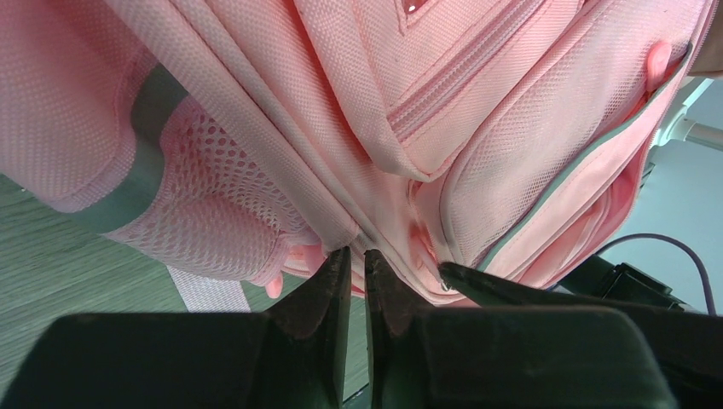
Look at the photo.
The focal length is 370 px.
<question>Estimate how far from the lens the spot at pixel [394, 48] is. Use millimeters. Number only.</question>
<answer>105</answer>
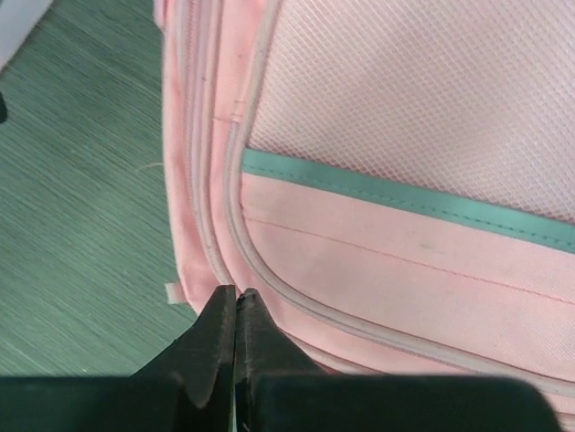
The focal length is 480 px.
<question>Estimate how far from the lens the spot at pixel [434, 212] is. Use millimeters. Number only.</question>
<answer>179</answer>
